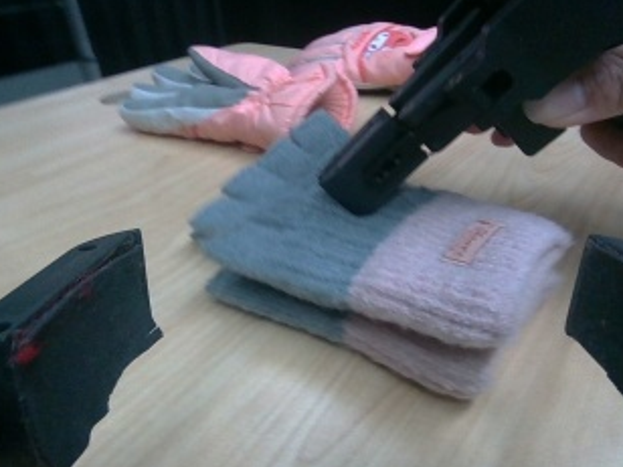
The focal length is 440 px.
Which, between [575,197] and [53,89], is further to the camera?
[53,89]

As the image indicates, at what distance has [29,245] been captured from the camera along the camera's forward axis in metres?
0.23

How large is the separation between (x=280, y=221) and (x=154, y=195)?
12.3 centimetres

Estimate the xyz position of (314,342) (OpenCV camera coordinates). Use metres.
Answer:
(0.001, 0.042, 0.171)

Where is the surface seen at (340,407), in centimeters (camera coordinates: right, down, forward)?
(1.0, 5.8, 14.6)

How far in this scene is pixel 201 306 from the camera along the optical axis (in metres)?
0.19

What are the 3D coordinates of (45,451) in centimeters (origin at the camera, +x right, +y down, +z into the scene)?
(-3.7, 3.1, 6.1)

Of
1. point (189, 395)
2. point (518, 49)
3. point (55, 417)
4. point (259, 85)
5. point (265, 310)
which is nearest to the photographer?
point (55, 417)

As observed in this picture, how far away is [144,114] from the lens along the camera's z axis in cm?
34.7

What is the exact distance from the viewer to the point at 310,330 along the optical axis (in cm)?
17.0

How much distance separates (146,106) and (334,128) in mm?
199

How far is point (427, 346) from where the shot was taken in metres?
0.15

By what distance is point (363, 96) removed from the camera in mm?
415

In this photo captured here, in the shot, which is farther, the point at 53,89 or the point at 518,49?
the point at 53,89

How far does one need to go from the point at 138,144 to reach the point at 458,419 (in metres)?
0.30

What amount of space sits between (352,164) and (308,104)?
121 millimetres

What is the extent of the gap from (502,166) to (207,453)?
24.4 cm

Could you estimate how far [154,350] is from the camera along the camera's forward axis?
0.17 m

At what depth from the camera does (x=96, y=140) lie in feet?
1.17

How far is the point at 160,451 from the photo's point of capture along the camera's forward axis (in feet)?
0.45

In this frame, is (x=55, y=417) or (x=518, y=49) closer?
(x=55, y=417)

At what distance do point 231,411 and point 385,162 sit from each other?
0.11 metres

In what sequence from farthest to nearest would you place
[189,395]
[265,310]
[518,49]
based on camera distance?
[265,310]
[189,395]
[518,49]
